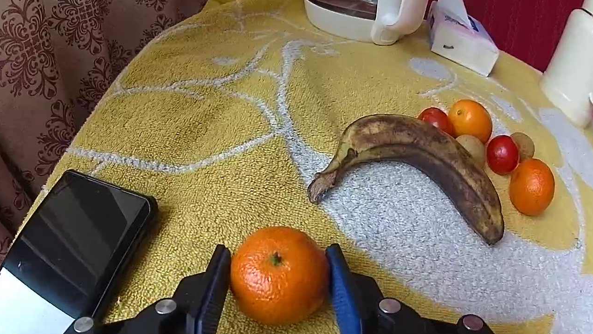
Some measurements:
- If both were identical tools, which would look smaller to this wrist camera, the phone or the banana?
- the banana
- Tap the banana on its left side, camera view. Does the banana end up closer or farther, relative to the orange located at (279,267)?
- farther
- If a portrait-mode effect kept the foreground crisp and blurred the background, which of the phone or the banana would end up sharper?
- the phone
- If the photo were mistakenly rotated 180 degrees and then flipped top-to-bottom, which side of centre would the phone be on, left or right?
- right
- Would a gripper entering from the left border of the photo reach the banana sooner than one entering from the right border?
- no
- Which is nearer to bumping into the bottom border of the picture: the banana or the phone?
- the phone
